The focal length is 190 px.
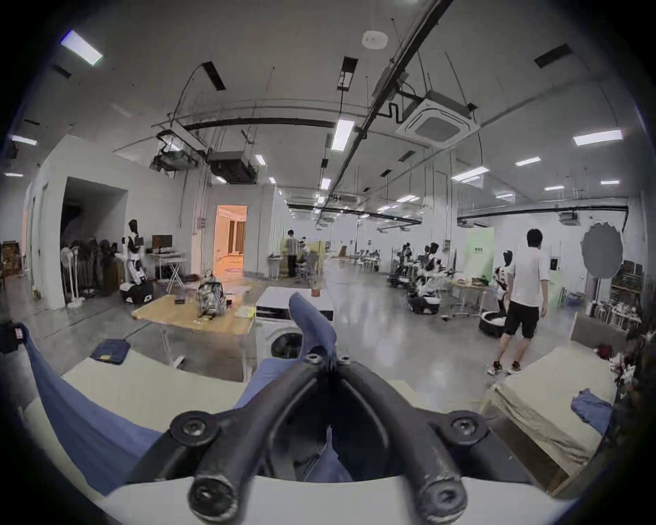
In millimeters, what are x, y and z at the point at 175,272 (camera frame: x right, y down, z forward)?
(-3945, 246, 4030)

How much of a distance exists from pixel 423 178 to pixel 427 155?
0.92 metres

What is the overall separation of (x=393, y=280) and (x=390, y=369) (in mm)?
4831

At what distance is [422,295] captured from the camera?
3.88 meters

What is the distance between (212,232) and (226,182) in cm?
175.6

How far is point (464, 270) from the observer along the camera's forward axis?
4.31 metres

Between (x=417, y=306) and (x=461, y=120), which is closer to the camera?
(x=461, y=120)

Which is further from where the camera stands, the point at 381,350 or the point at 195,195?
the point at 195,195

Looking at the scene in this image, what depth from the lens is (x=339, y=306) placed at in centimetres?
410.2

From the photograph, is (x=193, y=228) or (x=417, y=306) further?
(x=193, y=228)

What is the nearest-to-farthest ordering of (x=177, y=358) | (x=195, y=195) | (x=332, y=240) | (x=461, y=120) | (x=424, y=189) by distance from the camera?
(x=177, y=358)
(x=461, y=120)
(x=195, y=195)
(x=424, y=189)
(x=332, y=240)

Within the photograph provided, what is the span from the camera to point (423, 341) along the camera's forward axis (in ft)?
8.53

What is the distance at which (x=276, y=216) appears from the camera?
263.11 inches

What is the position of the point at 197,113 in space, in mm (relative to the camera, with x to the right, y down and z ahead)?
(-3619, -4146, 3496)

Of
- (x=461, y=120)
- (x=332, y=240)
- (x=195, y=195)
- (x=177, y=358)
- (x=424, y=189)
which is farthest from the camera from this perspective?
(x=332, y=240)

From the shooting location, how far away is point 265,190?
5.88m

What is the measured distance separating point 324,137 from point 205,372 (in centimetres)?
738.4

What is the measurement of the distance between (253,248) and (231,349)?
174.46 inches

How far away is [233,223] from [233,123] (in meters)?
3.78

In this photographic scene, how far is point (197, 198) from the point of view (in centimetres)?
492.9

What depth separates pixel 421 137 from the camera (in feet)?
8.36

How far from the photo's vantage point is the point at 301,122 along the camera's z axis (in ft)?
10.44

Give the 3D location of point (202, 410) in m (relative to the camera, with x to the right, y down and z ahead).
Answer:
(-0.557, 0.653, 0.572)
